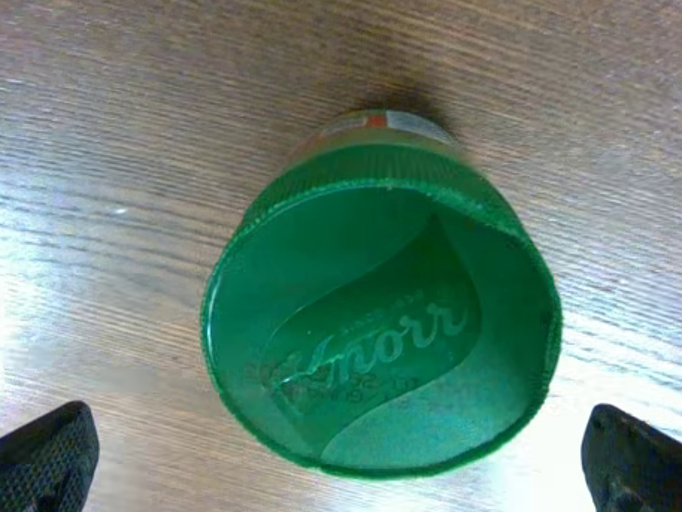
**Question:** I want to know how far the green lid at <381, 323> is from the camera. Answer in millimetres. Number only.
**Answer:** 89

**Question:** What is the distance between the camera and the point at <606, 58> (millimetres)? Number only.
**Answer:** 142

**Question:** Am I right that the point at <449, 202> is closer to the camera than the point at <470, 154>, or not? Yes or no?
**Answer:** Yes.

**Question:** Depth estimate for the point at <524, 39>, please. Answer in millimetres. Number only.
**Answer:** 141

